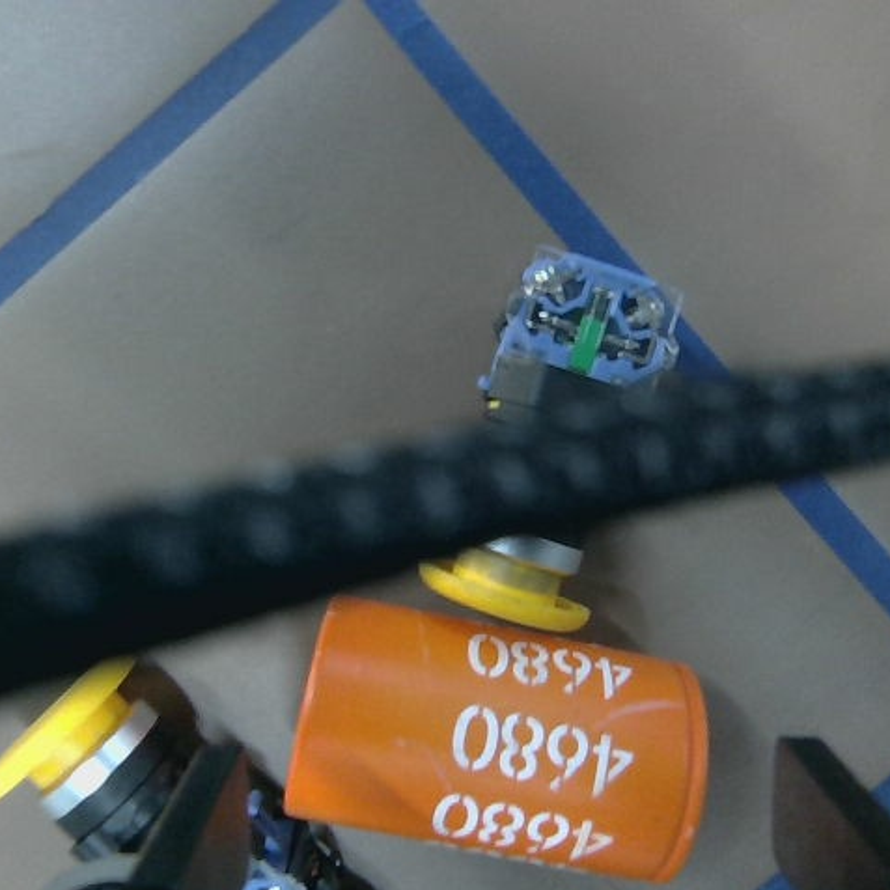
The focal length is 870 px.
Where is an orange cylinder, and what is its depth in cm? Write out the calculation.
Position in the image: (471, 736)
Edge pixels: (304, 703), (705, 779)
Apparent size = sqrt((705 - 304)**2 + (779 - 703)**2) = 408 px
Real size ~ 8.1 cm
Distance from the camera = focal length * real size / apparent size = 870 * 8.1 / 408 = 17.3 cm
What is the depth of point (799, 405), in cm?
21.1
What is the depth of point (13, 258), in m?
0.206
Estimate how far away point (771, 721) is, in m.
0.215
